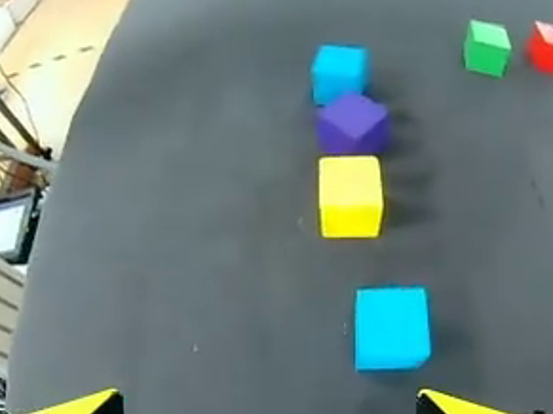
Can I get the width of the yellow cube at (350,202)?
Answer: 0.030 metres
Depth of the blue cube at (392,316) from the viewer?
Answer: 0.161 metres
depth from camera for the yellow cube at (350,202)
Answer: 0.187 metres
